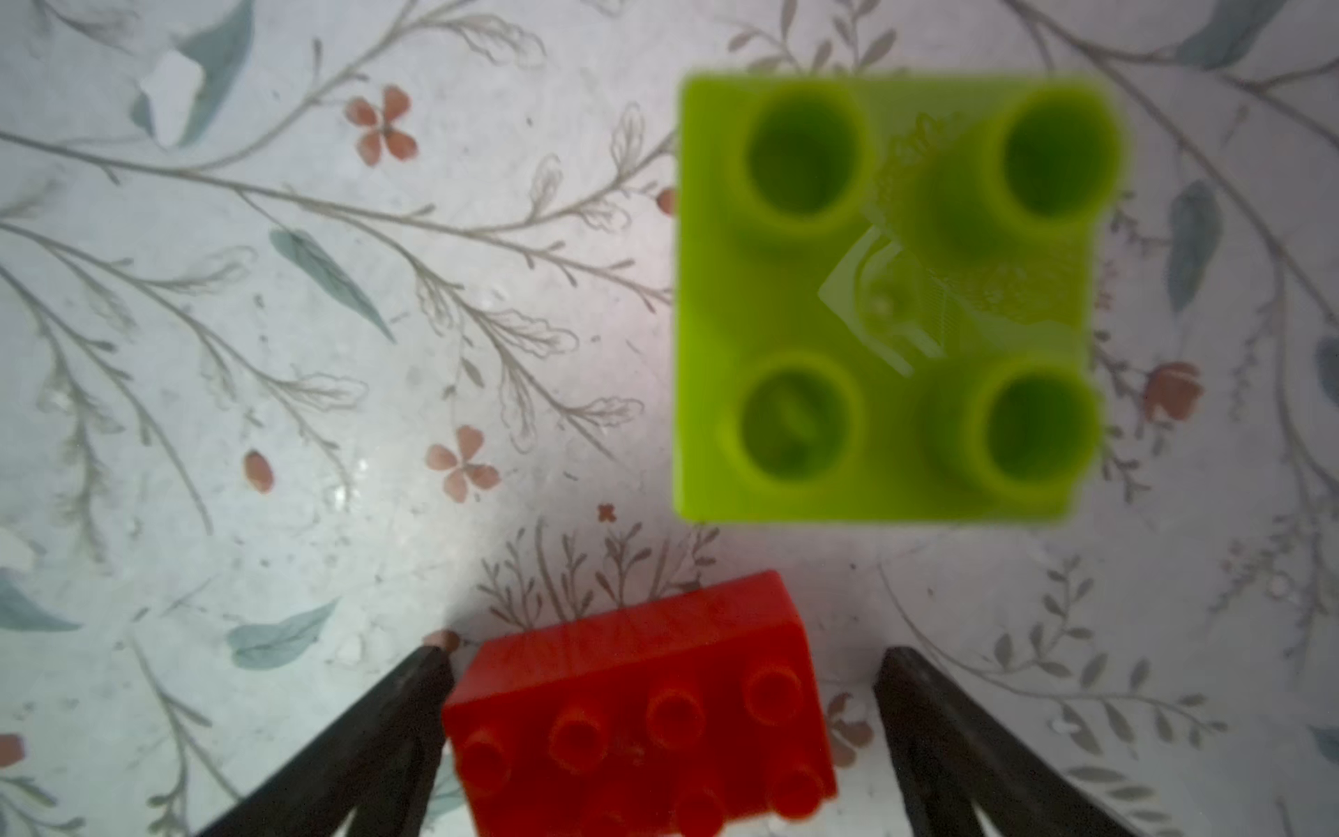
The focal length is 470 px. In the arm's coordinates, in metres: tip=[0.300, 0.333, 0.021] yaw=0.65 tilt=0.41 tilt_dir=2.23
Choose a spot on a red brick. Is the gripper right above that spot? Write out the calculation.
Red brick: at (639, 717)
Going straight down, the gripper lands at: (667, 676)
Offset right in the image ~ -0.005 m
Offset up in the image ~ 0.001 m
Image right, in the arm's axes = (cos(yaw), sin(yaw)) = (cos(0.65), sin(0.65)) = (0.796, 0.605)
Image up, in the arm's axes = (-sin(yaw), cos(yaw)) = (-0.605, 0.796)
Move = offset right * image right + offset up * image up = -0.005 * (0.796, 0.605) + 0.001 * (-0.605, 0.796) = (-0.005, -0.002) m
Goal = tip + move = (0.300, 0.333) + (-0.005, -0.002) = (0.295, 0.331) m
Distance to move = sqrt((-0.005)**2 + (-0.002)**2) = 0.005 m
Lined up (within 0.02 m)? 0.005 < 0.02, so yes
